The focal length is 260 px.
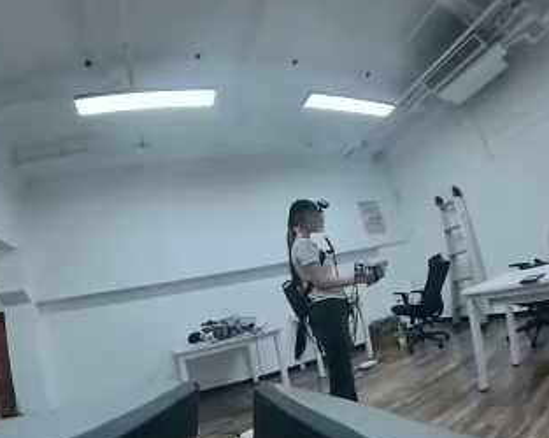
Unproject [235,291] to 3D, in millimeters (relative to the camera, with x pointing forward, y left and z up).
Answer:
(3159, 466, -896)

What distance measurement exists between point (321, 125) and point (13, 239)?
4.28m

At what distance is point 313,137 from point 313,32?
5.705ft

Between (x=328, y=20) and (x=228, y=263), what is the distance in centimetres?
288.0

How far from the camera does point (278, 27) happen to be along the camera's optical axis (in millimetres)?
2341

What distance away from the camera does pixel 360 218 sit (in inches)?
163.16

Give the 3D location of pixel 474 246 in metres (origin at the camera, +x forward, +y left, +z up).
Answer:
(3.158, -2.633, -0.274)

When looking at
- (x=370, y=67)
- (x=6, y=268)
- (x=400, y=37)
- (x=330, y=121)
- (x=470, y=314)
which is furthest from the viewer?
(x=330, y=121)

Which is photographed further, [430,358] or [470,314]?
[430,358]

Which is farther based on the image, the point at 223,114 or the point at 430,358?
the point at 223,114

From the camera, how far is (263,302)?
3234mm

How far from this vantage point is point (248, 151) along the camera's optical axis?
12.185 ft

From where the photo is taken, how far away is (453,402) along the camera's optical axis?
4.727 feet

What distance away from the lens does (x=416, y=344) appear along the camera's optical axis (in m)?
2.97

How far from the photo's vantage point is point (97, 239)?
2715 millimetres

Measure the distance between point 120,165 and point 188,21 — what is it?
1.94 metres

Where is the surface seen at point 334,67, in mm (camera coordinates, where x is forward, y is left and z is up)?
(2980, -722, 1767)

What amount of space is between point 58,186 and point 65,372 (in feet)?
7.59

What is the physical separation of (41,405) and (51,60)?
3570mm

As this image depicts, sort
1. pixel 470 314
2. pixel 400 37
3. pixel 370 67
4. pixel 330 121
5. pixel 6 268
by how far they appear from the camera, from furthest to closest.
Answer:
pixel 330 121 > pixel 370 67 > pixel 400 37 > pixel 6 268 > pixel 470 314

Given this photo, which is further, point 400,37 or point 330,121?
point 330,121

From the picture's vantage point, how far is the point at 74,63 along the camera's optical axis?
189.0 centimetres

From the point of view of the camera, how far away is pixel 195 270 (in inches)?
119.34
